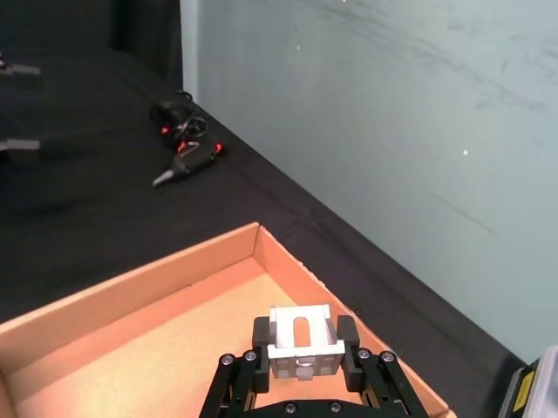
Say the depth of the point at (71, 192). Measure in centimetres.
34.0

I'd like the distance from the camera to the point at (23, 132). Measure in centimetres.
39.9

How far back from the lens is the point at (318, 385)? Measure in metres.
0.246

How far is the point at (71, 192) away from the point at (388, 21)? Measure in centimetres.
54.1

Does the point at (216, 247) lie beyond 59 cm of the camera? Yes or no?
no

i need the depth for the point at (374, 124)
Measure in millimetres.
643

